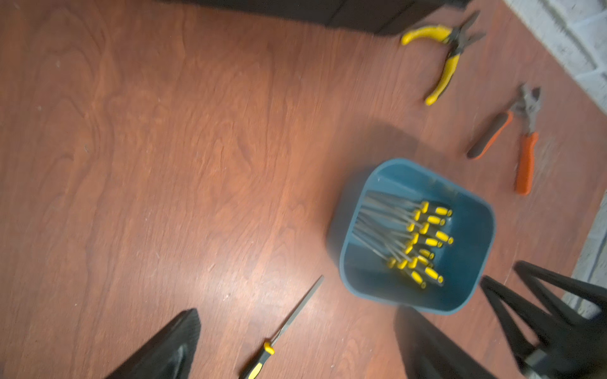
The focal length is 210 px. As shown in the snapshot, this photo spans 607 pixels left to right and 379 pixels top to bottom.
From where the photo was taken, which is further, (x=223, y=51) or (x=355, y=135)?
(x=355, y=135)

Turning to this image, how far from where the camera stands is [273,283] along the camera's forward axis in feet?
0.97

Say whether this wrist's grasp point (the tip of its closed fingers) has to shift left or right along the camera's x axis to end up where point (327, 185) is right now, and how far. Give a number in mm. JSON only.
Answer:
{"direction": "right", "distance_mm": 40}

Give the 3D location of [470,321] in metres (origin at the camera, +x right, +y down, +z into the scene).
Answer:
(0.353, 0.243, 0.437)

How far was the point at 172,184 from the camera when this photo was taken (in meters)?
0.24

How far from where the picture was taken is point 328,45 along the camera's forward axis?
0.27m

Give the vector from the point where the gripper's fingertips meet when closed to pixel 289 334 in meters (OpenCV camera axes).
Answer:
(-0.014, 0.143, 0.219)

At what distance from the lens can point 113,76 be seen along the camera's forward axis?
0.21 meters

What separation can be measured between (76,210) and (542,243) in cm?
82.3

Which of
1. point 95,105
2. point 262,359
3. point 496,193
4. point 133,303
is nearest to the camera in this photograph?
point 95,105

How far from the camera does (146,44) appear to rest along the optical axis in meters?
0.22

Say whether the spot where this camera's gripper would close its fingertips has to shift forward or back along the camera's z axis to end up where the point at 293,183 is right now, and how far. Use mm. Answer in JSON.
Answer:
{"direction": "forward", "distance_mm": 189}

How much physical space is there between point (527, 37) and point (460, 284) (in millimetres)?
425

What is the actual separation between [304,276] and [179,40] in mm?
307

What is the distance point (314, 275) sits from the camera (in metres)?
0.31

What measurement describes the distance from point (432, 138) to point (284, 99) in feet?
0.82

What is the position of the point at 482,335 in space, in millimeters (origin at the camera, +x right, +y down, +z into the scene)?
(396, 283, 457)

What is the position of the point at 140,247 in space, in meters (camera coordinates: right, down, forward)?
(-0.179, 0.055, 0.241)

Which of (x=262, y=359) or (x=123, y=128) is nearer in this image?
(x=123, y=128)

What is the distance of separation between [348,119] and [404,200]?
0.490 ft

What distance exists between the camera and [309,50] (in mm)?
266

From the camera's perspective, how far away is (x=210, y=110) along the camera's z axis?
24.3cm

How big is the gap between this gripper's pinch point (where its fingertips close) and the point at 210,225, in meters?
0.20

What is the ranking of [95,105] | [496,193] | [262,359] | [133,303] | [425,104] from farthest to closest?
[496,193]
[425,104]
[262,359]
[133,303]
[95,105]

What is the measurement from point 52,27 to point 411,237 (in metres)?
0.48

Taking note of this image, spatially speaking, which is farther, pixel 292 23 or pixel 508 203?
pixel 508 203

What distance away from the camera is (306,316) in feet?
1.05
